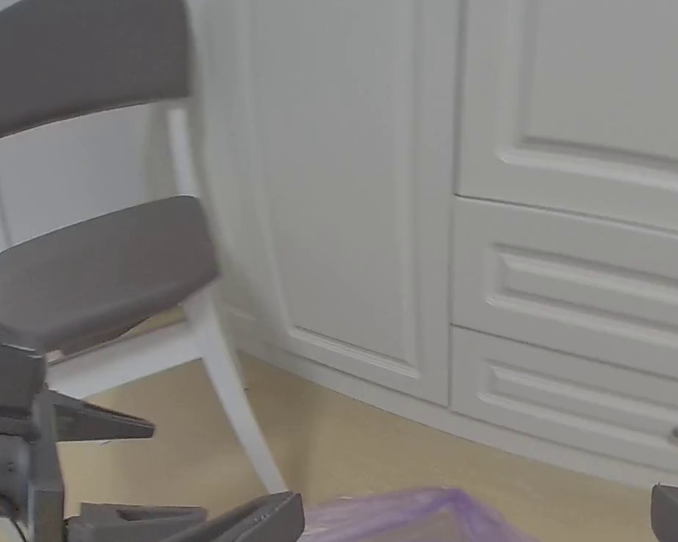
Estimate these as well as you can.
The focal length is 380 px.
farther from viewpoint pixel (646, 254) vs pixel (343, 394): Pixel (343, 394)
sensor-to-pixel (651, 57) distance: 24 cm
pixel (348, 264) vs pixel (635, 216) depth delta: 29 cm
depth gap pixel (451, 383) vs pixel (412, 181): 10 cm
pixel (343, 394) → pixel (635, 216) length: 65 cm
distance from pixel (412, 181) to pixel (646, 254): 29 cm
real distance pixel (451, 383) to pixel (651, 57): 51 cm
